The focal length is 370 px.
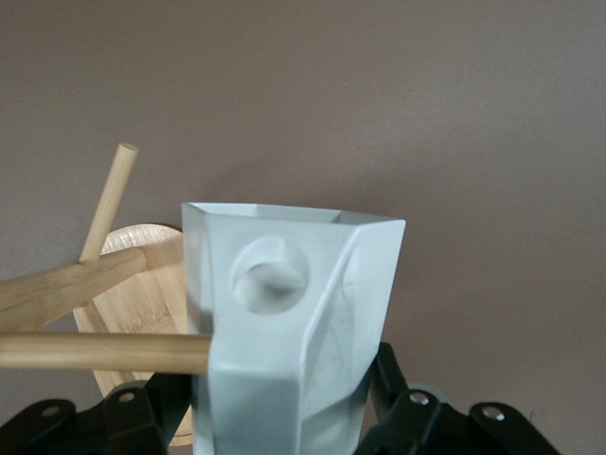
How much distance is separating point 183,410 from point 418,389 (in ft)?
0.290

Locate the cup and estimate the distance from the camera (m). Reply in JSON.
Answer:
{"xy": [294, 322], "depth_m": 0.105}

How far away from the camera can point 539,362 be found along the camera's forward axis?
449mm

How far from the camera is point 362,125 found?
1.291 ft

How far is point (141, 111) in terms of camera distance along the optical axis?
0.347 metres

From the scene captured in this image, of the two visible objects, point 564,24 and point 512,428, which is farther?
point 564,24

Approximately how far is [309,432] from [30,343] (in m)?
0.086

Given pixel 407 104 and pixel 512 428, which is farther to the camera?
pixel 407 104

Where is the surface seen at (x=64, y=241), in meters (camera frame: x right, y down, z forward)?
(-0.222, 0.009, 0.336)

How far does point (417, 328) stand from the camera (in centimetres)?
41.3

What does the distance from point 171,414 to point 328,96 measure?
0.337 meters

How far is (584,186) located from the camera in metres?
0.456

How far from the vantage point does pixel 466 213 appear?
0.423 m

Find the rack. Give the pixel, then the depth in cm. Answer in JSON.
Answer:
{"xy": [142, 284], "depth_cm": 34.0}

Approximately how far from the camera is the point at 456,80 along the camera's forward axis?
41.6 cm

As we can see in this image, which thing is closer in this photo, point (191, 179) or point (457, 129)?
point (191, 179)

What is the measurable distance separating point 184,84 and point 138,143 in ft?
0.236

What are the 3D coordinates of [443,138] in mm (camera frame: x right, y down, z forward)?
(156, -105, 414)

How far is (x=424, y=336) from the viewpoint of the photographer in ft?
1.363
